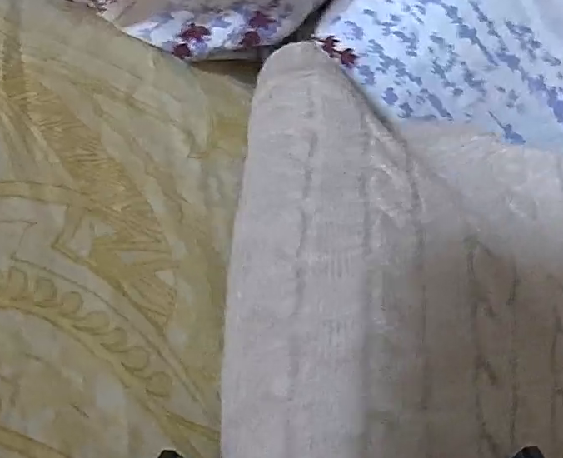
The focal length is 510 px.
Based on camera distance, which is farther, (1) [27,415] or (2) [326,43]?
(2) [326,43]

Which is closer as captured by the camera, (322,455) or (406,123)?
(322,455)

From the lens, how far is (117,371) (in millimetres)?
124

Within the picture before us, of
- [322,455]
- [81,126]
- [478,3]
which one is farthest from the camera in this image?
[478,3]

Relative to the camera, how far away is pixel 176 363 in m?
0.14

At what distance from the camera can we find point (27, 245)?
12.5 cm

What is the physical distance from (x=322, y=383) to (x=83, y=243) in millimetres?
77

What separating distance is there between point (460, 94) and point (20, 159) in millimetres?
181

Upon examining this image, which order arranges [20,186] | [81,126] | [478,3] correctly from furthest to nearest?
[478,3]
[81,126]
[20,186]

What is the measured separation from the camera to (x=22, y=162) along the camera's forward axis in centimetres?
13.5

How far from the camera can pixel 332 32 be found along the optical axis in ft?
0.72

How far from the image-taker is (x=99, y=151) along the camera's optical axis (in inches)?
6.13

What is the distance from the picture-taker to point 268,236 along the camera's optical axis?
13.3 cm

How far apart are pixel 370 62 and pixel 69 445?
18.7 cm

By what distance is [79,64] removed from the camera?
0.548 feet

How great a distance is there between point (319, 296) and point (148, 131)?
0.305ft

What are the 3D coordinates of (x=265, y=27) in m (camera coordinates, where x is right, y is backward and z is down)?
(-0.009, -0.210, -0.087)

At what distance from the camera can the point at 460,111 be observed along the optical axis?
0.22 metres

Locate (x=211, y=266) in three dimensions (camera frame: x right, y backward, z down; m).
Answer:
(-0.023, -0.165, 0.012)

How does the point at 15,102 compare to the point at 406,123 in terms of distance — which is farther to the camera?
the point at 406,123

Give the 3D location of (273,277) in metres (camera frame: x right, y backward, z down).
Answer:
(-0.002, -0.125, 0.012)

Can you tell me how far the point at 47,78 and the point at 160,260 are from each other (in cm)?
7.3

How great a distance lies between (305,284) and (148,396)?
0.05 meters
